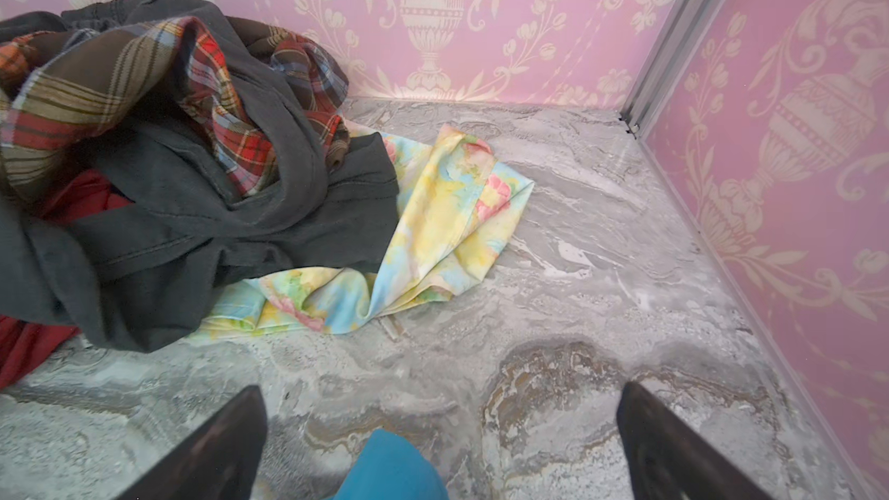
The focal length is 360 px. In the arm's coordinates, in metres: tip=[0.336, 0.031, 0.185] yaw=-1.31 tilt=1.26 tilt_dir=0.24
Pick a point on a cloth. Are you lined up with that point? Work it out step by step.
Cloth: pixel (391, 491)
Spot straight below the gripper: (419, 495)
Gap right in the image ≈ -0.014 m
Gap up in the image ≈ 0.001 m
Image right, in the arm's axes = (cos(yaw), sin(yaw)) = (cos(-1.31), sin(-1.31)) = (0.258, -0.966)
Image up, in the arm's axes = (-sin(yaw), cos(yaw)) = (0.966, 0.258)
Move = gap right × image right + gap up × image up = -0.014 × (0.258, -0.966) + 0.001 × (0.966, 0.258) = (-0.003, 0.014) m
Target = tip + move = (0.336, 0.031) + (-0.003, 0.014) = (0.333, 0.045) m
Distance to move = √((-0.003)² + 0.014²) = 0.014 m
Lined up (within 0.02 m)? 0.014 < 0.02, so yes
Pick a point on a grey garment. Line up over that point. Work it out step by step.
Grey garment: pixel (123, 275)
Spot straight below the gripper: (419, 495)
Gap right in the image ≈ -0.211 m
Gap up in the image ≈ 0.114 m
Image right, in the arm's axes = (cos(yaw), sin(yaw)) = (cos(-1.31), sin(-1.31)) = (0.258, -0.966)
Image up, in the arm's axes = (-sin(yaw), cos(yaw)) = (0.966, 0.258)
Move = gap right × image right + gap up × image up = -0.211 × (0.258, -0.966) + 0.114 × (0.966, 0.258) = (0.056, 0.233) m
Target = tip + move = (0.336, 0.031) + (0.056, 0.233) = (0.392, 0.264) m
Distance to move = √(0.056² + 0.233²) = 0.240 m
Lined up to begin with (within 0.02 m)? 0.240 ≥ 0.02, so no
